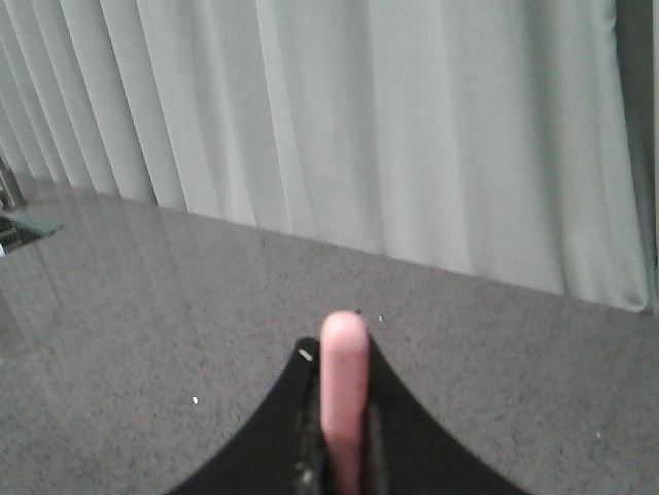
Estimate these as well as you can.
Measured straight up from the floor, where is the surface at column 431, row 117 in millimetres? 206 millimetres
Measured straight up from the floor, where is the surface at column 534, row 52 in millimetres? 275 millimetres
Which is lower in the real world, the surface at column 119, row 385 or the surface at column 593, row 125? The surface at column 119, row 385
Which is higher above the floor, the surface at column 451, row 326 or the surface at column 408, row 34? The surface at column 408, row 34
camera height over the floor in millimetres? 355 millimetres
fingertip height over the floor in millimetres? 277 millimetres
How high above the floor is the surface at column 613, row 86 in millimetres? 246 millimetres
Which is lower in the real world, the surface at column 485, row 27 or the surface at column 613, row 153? The surface at column 613, row 153
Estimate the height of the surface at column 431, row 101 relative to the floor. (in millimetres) 225 millimetres
